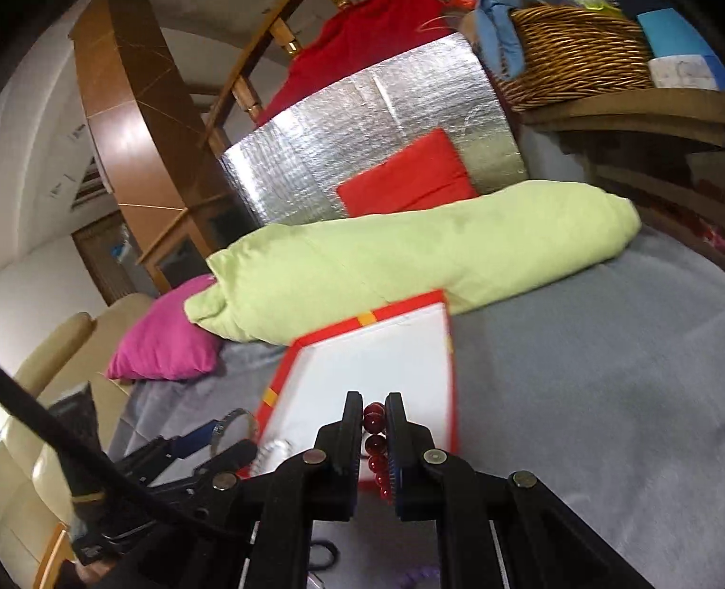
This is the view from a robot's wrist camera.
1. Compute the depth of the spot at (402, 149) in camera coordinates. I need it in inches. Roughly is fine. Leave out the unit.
34
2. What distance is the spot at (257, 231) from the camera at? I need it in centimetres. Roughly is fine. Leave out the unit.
64
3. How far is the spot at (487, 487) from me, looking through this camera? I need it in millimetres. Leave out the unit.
63
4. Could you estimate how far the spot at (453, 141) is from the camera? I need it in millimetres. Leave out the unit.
813
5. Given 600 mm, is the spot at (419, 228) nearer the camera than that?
yes
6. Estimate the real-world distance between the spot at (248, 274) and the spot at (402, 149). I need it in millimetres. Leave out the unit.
639
